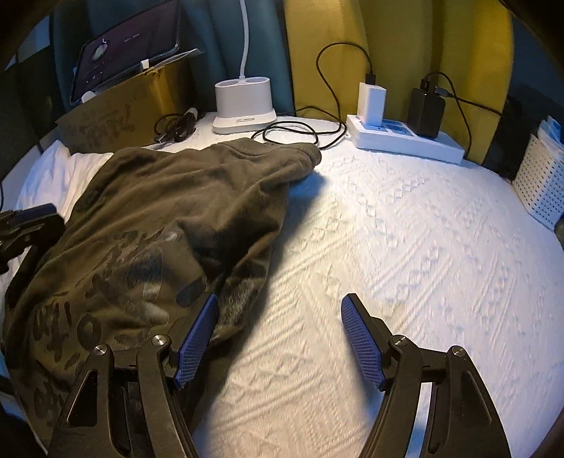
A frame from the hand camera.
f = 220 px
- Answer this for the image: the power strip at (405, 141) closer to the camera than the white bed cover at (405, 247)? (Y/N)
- N
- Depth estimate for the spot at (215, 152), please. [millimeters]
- roughly 203 millimeters
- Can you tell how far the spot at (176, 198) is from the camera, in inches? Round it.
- roughly 6 inches
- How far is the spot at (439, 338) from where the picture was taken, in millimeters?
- roughly 97 millimeters
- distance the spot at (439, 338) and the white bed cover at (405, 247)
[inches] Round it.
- roughly 3 inches
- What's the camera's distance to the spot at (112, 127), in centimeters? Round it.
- roughly 25 centimeters
